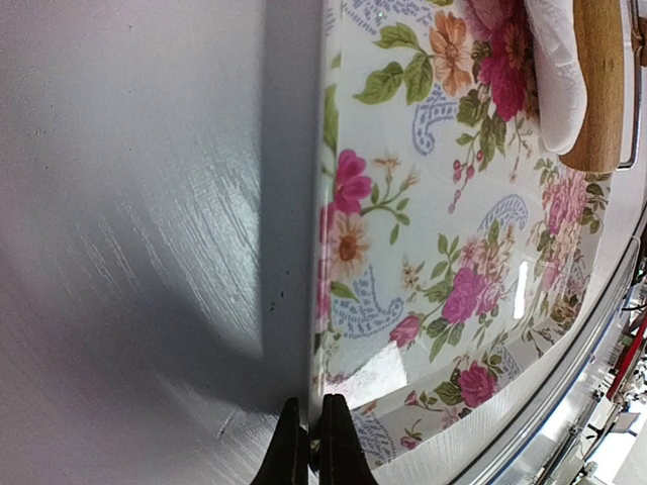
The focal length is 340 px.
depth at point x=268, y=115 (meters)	0.07
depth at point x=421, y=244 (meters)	0.10
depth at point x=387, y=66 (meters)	0.08
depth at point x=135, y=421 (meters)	0.07
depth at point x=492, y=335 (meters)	0.15
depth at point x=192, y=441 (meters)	0.08
